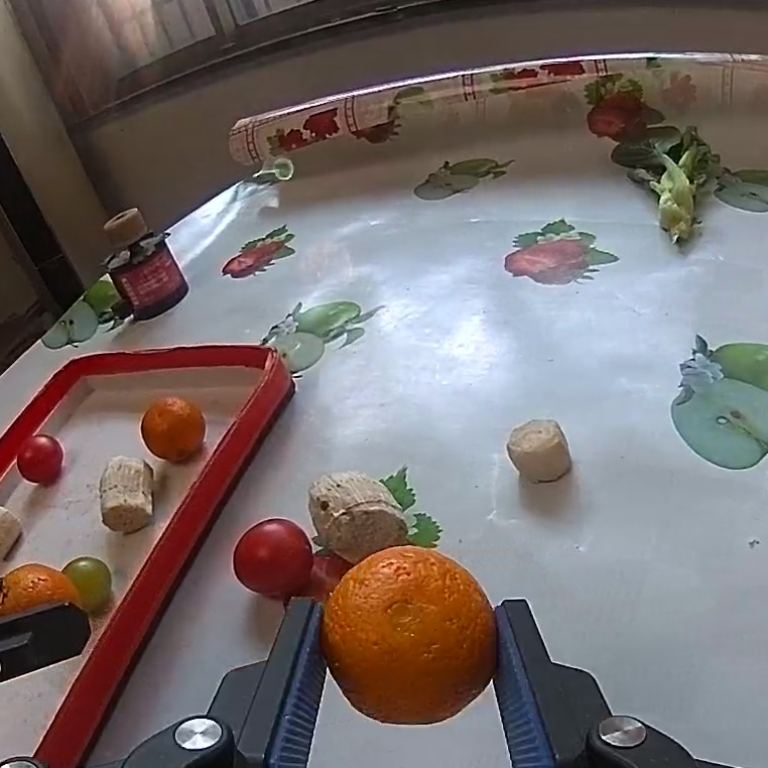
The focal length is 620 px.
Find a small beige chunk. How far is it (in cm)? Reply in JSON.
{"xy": [536, 446], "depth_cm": 25.2}
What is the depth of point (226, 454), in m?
0.294
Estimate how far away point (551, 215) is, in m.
0.436
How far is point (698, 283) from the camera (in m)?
0.332
